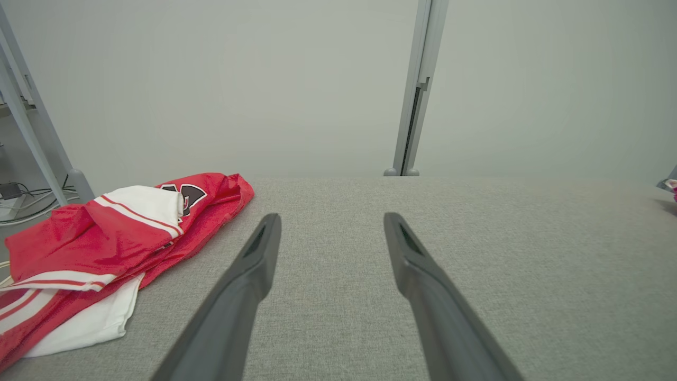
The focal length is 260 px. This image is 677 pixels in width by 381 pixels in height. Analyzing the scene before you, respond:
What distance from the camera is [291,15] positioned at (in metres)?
0.590

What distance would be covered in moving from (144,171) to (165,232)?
64.7 cm

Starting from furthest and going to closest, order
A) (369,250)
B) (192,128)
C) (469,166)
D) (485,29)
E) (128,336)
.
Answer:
(469,166) > (192,128) > (485,29) > (369,250) > (128,336)

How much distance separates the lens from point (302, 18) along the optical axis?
1.950 feet

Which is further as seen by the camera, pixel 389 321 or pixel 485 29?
pixel 485 29

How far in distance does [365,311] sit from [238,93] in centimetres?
65.3

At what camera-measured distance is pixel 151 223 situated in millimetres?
286

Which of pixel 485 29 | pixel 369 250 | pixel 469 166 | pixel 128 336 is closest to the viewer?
pixel 128 336

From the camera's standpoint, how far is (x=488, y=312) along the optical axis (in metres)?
0.229

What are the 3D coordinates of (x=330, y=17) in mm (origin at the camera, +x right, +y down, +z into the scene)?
(-21, -438, 597)

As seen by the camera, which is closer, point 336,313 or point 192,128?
point 336,313

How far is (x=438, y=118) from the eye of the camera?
74.0cm

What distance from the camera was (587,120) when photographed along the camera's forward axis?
2.494ft

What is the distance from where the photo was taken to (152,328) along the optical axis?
21.1cm

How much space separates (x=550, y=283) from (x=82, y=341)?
42.6 cm

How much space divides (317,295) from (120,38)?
2.523 feet

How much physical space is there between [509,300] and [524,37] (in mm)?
721

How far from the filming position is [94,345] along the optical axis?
198 millimetres

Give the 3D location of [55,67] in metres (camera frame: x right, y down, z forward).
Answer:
(-0.707, -0.341, 0.595)

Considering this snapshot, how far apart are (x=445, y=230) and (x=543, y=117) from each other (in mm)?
698

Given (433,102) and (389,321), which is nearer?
(389,321)

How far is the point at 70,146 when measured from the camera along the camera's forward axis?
0.704 metres

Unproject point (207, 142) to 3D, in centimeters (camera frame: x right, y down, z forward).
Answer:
(-37.8, -17.5, 73.5)
